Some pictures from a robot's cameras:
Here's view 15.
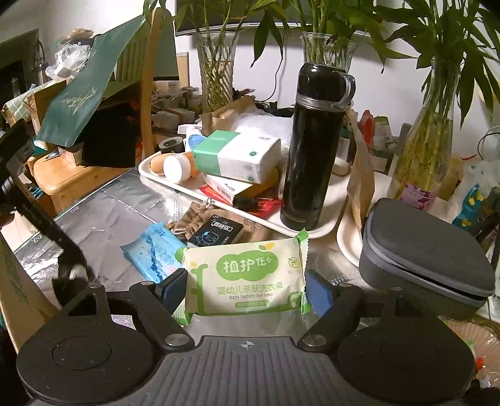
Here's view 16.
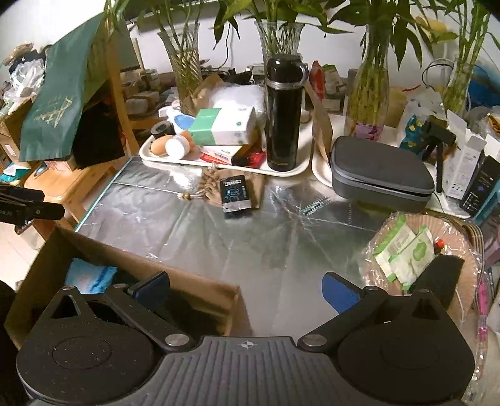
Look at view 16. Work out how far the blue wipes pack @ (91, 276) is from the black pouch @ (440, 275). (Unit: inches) Roughly 18.5 in.
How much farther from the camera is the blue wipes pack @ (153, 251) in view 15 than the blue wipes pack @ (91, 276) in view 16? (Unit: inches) 3.8 in.
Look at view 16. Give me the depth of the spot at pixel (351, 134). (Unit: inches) Roughly 20.5 in.
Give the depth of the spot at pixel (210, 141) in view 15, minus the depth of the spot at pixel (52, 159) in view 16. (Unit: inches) -7.6 in.
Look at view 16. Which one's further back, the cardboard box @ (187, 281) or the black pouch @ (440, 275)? The black pouch.
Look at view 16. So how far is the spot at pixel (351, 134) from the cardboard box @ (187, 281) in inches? Roughly 20.7 in.
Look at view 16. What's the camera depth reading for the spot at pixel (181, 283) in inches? Roughly 7.8 in.
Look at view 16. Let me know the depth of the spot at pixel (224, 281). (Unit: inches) Roughly 14.2 in.
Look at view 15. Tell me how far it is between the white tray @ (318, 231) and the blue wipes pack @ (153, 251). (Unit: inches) Roughly 9.4 in.
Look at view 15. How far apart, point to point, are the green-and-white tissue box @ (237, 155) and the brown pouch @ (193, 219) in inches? Roughly 4.7 in.
